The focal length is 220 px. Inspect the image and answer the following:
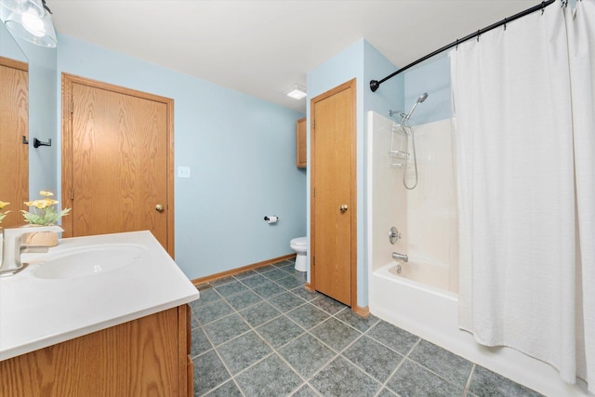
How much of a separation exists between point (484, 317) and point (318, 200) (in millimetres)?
1469

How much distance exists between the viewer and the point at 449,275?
196 cm

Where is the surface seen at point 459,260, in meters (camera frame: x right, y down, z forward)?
(1.03, 0.40, 1.40)

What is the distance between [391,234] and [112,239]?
2197 millimetres

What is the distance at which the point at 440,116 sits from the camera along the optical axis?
211 cm

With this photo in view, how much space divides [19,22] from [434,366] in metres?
2.88

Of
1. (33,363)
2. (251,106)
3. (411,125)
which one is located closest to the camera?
(33,363)

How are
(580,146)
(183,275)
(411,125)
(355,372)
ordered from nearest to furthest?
(183,275), (580,146), (355,372), (411,125)

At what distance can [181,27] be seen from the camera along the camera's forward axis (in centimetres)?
171

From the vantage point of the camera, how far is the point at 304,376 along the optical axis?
4.16ft

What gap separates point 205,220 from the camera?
255 cm

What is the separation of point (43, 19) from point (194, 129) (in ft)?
4.38

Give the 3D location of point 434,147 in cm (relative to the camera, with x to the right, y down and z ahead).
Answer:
(132, -49, 211)

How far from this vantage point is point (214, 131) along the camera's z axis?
2.57 m

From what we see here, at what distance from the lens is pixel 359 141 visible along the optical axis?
1.88 metres

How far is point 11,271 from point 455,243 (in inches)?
106

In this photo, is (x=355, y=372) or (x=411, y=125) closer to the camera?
(x=355, y=372)

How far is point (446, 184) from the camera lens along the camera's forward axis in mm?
2029

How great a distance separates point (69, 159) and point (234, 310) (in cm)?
187

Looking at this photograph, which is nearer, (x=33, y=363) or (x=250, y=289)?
(x=33, y=363)

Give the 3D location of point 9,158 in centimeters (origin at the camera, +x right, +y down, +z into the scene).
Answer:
(-132, -18, 100)

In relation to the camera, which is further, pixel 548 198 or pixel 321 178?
pixel 321 178

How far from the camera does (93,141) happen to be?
6.24 ft
